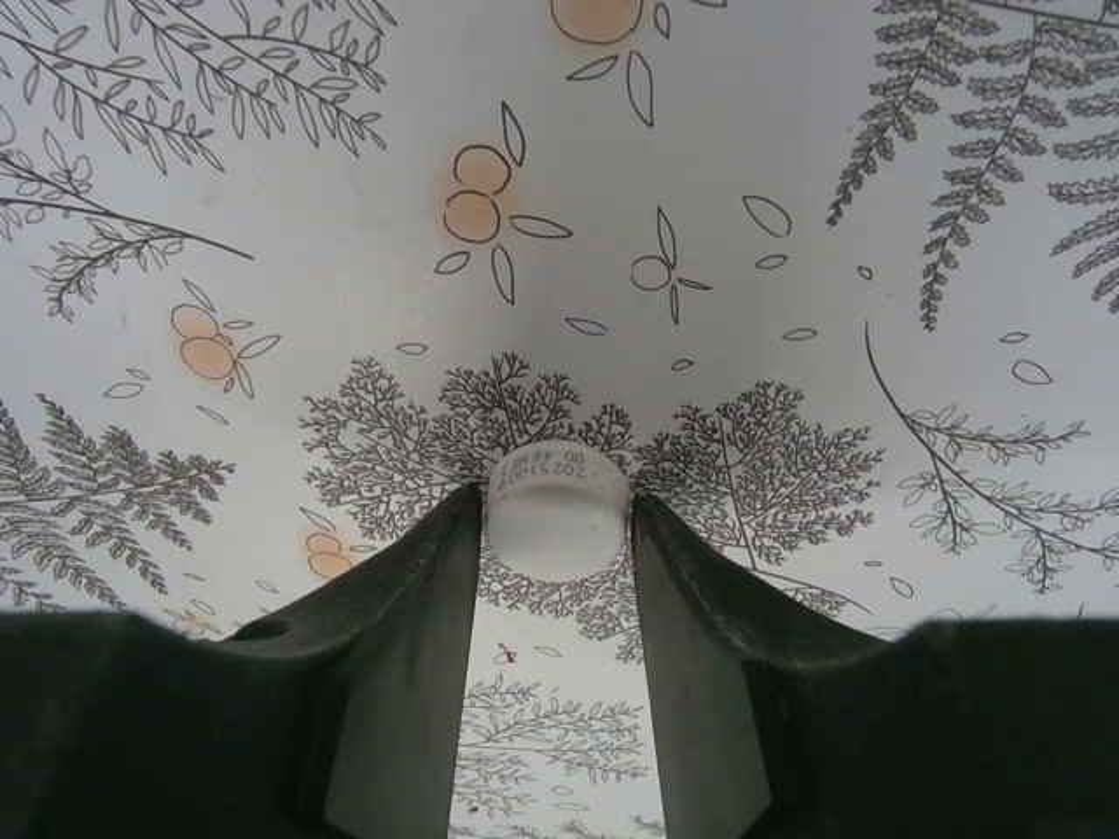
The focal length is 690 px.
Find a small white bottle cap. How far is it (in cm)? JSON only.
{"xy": [556, 493], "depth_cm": 13.5}
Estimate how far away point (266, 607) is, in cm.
17.8
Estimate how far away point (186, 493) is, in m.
0.156
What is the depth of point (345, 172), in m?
0.111
